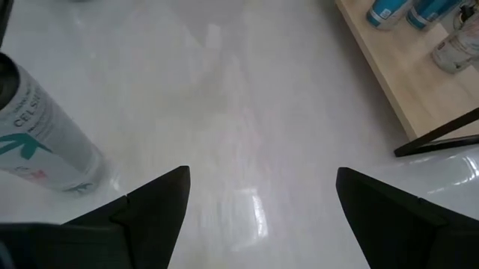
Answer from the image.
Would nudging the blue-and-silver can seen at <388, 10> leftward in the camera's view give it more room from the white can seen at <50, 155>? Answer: no
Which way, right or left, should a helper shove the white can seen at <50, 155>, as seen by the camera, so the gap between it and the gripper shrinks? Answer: right
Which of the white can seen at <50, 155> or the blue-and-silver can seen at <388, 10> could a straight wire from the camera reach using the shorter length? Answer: the white can
